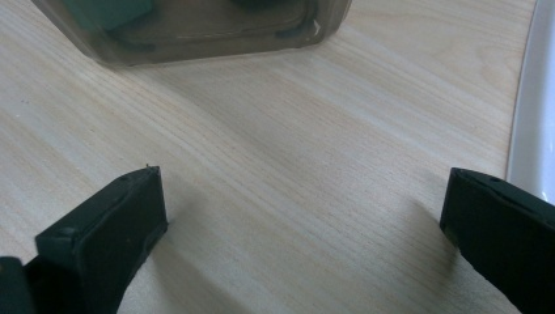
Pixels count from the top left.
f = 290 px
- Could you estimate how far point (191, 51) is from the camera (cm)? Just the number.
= 13.2
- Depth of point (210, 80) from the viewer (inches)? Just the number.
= 5.0
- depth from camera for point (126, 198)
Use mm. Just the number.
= 66
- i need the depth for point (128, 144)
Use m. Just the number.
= 0.112
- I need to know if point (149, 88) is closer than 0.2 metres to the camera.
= Yes
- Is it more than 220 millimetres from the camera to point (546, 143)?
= No
